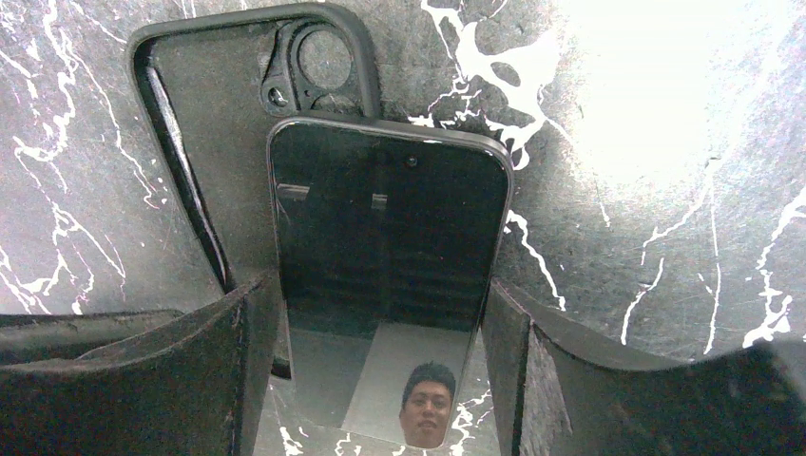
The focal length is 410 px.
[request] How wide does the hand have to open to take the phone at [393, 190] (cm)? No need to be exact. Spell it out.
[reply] Seven centimetres.
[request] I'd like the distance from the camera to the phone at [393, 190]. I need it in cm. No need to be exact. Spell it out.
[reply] Twelve centimetres.
